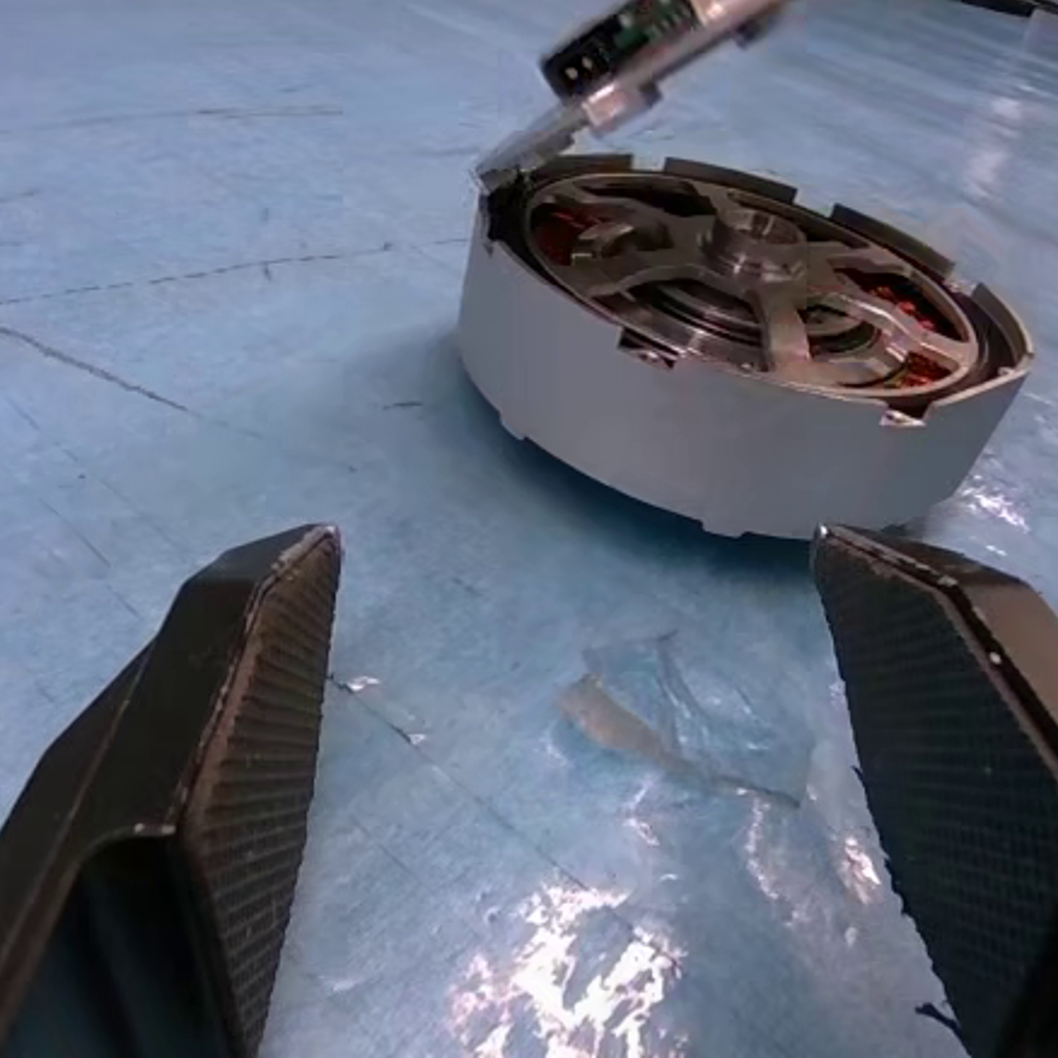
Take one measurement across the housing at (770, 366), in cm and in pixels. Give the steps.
Real span ≈ 8.5 cm
Edge pixels: (470, 258), (985, 444)
Span in the image = √((985 - 470)² + (444 - 258)²) = 548 px
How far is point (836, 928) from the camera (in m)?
0.100
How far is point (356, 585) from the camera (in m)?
0.128
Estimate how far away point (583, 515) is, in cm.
14.9
